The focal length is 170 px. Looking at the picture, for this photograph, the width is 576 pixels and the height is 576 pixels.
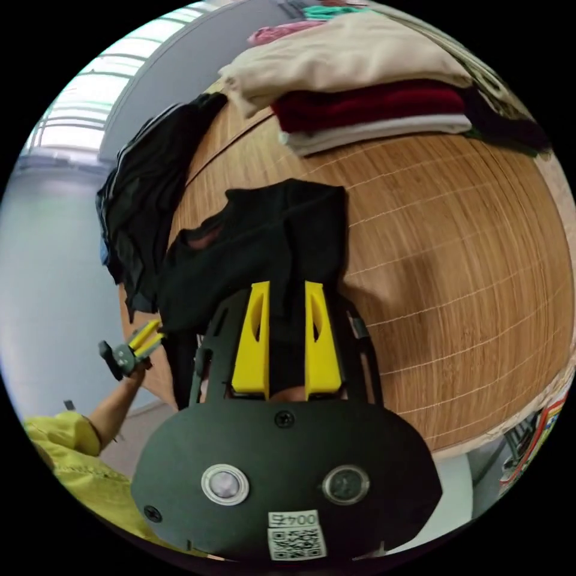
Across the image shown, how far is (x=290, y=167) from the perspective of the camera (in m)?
0.235

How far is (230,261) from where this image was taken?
10.51 inches

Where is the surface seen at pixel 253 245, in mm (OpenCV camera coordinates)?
(-56, -71, 245)

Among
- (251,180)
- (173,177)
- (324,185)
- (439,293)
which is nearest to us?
(439,293)

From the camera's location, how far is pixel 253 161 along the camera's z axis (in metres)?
0.270

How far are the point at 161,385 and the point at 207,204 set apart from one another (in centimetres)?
77.8

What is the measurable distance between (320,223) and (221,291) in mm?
193

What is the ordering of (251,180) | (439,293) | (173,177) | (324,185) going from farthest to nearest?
(173,177) > (251,180) > (324,185) > (439,293)

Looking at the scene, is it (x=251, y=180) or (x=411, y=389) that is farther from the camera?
(x=251, y=180)

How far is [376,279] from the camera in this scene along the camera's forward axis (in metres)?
0.187

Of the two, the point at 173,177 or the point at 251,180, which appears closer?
the point at 251,180

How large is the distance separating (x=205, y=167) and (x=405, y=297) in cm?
53.7

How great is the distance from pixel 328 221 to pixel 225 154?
0.345 metres

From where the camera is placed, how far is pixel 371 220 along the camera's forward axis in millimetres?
187

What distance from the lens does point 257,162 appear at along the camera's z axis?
0.873 ft

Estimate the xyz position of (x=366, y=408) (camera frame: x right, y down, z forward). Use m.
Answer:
(0.026, 0.040, 0.046)

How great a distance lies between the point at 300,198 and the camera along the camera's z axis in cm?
20.7

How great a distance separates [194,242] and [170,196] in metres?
0.223

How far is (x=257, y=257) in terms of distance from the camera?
0.784 ft

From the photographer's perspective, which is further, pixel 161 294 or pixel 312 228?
pixel 161 294

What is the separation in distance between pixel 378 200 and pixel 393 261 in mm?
84

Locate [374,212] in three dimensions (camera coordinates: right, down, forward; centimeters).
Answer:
(10.8, -10.2, 18.4)

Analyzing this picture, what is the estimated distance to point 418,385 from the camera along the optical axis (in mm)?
157
